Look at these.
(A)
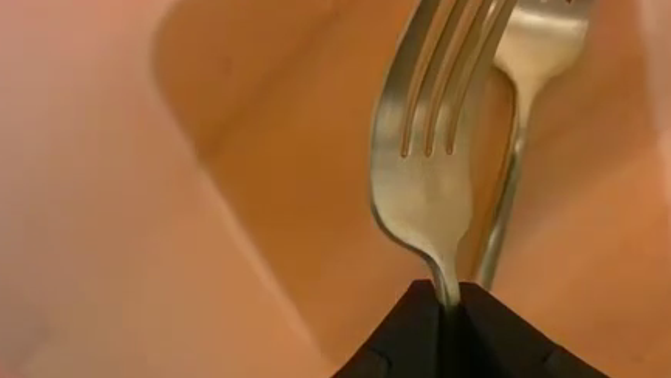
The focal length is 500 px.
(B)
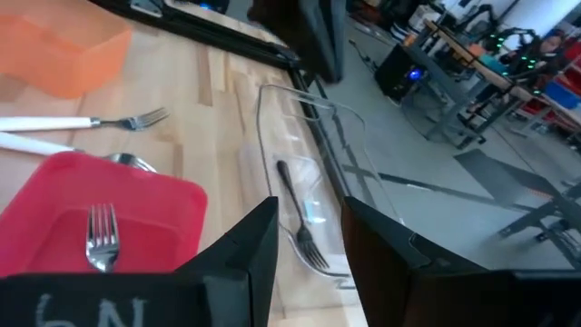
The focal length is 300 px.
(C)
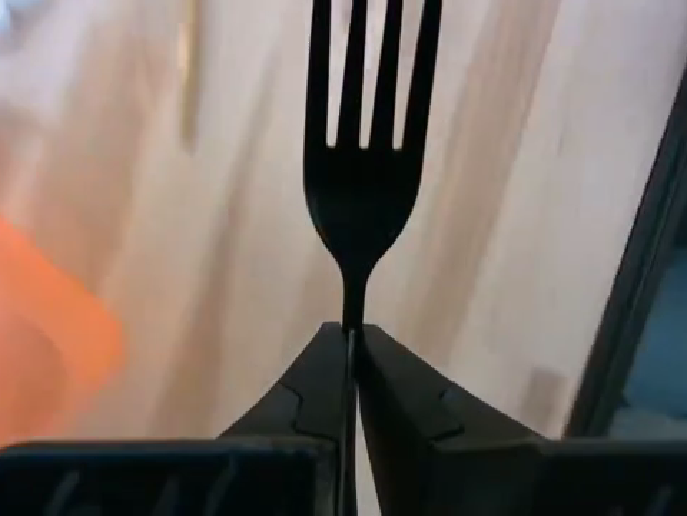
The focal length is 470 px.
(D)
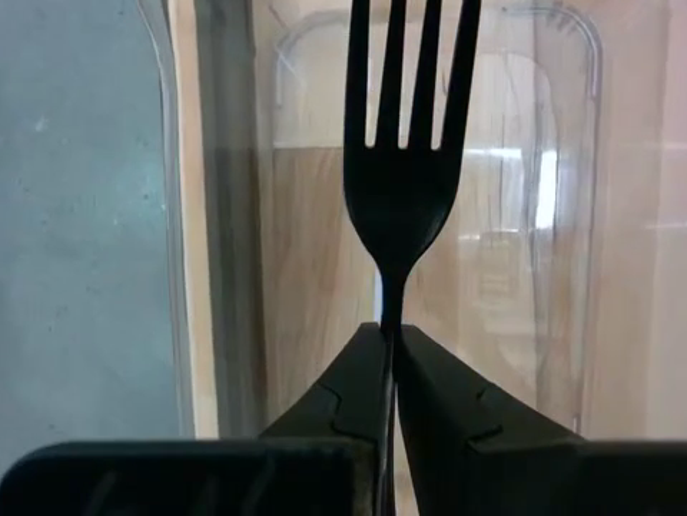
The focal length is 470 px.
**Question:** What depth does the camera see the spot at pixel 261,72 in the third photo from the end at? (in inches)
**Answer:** 24.6 inches

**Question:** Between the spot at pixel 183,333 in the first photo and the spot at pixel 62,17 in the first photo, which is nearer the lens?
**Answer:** The spot at pixel 62,17 in the first photo

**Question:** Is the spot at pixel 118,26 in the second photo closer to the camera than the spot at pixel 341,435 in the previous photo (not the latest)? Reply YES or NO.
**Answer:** NO

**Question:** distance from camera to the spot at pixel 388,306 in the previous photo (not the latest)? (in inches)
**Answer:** 8.8 inches

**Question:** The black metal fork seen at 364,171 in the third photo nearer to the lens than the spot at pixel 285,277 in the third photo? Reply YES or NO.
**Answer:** YES

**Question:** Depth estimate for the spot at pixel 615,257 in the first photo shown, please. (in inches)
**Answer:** 5.3 inches

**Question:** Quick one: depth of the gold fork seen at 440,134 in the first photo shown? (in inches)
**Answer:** 3.9 inches

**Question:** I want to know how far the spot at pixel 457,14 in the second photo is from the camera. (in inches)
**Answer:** 140.4 inches

